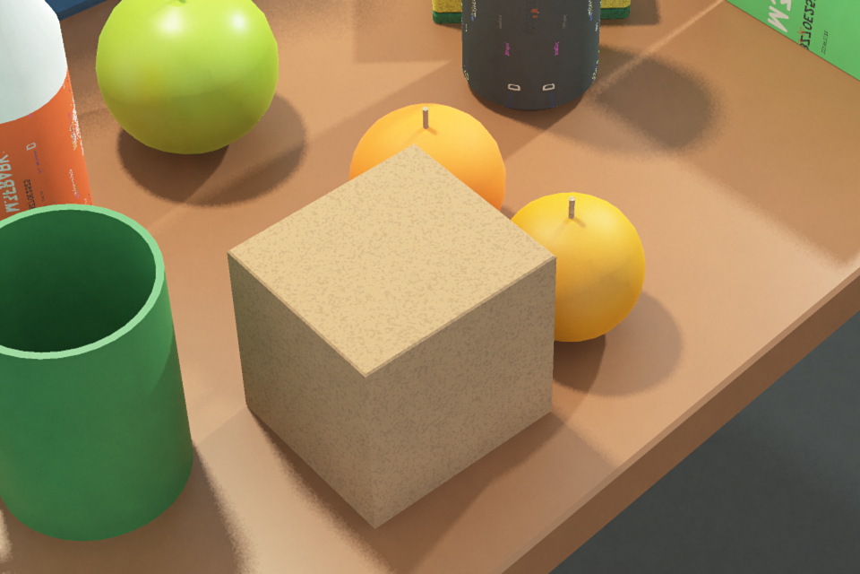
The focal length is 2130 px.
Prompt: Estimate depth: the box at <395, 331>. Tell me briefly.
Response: Around 771 millimetres.

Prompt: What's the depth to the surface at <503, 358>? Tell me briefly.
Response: Looks like 812 millimetres.

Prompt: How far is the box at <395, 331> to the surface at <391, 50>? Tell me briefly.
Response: approx 281 millimetres

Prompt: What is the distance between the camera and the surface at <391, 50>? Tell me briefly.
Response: Close to 1020 millimetres.

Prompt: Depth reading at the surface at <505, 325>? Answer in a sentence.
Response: I'd estimate 800 millimetres.

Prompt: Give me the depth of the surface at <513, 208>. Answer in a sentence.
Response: Its depth is about 943 millimetres.

